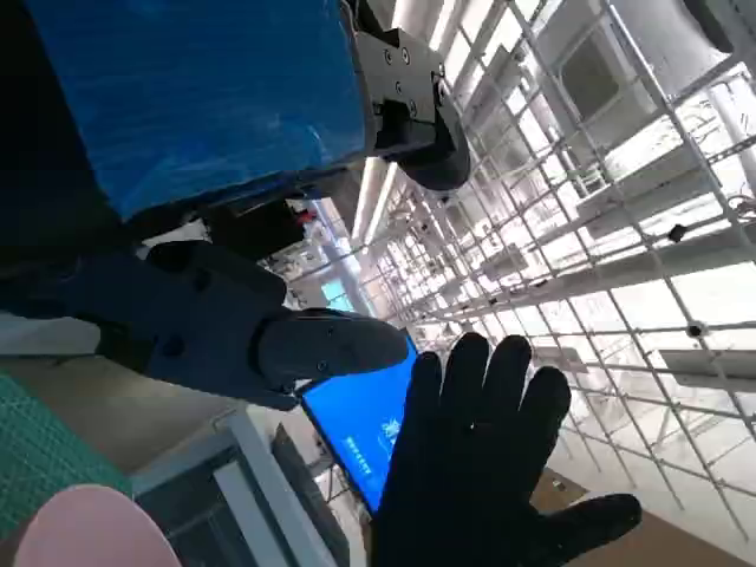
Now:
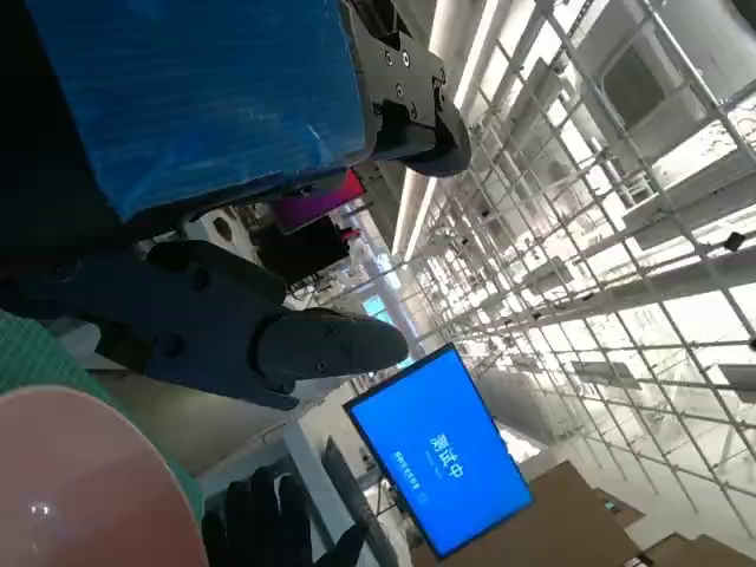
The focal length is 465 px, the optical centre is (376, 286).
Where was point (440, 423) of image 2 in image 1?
[392, 408]
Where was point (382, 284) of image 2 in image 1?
[341, 267]
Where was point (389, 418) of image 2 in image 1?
[341, 404]
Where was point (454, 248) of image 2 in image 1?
[413, 233]
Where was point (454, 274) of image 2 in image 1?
[413, 259]
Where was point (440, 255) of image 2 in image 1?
[399, 240]
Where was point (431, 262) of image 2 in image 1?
[391, 247]
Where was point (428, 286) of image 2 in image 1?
[387, 270]
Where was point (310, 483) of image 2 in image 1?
[258, 471]
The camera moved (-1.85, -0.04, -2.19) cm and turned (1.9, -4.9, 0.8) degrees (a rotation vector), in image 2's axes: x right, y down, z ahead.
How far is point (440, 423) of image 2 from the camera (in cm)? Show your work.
Match in image 1: (392, 408)
Lens distortion: small
Corrected for the turn = (392, 408) rotated by (-1.9, 4.9, -0.8) degrees = (434, 425)
Shift in x = 434 − 440 = -6 px, too small to triangulate
Estimated depth ≈ 123.0 cm
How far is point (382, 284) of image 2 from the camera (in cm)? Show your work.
Match in image 1: (341, 267)
Lens distortion: small
Corrected for the turn = (341, 267) rotated by (-1.9, 4.9, -0.8) degrees = (381, 283)
Shift in x = 381 − 382 = -1 px, too small to triangulate
Estimated depth ≈ 581.7 cm
